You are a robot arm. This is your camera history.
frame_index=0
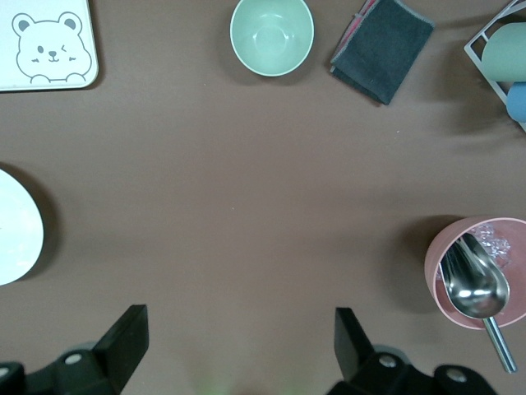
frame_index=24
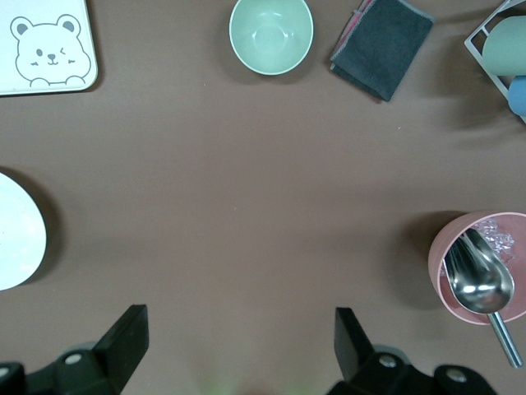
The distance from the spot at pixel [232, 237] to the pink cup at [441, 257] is 34.9 centimetres.
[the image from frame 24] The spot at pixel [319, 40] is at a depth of 50.2 centimetres.
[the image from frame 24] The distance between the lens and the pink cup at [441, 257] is 50.5 centimetres.
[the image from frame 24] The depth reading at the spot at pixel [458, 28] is 50.4 centimetres.
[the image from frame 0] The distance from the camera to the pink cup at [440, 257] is 50.2 centimetres.
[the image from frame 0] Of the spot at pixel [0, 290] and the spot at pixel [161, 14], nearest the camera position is the spot at pixel [161, 14].
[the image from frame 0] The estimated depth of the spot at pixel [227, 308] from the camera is 60.7 centimetres.
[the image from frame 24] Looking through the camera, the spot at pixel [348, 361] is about 12.3 centimetres away.
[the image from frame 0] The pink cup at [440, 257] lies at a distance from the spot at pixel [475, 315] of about 13.3 centimetres.
